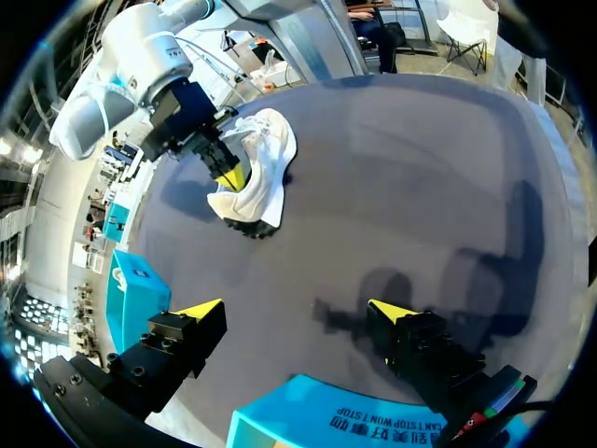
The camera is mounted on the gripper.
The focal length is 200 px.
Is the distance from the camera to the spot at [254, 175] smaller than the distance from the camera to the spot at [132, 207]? yes
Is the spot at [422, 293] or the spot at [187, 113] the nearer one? spot at [187, 113]
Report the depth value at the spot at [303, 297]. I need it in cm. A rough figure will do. 28
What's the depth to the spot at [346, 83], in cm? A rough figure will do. 39
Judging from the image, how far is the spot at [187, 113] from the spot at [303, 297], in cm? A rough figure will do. 29
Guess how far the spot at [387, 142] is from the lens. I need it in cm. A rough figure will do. 29
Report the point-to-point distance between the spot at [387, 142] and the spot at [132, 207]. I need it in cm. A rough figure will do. 166
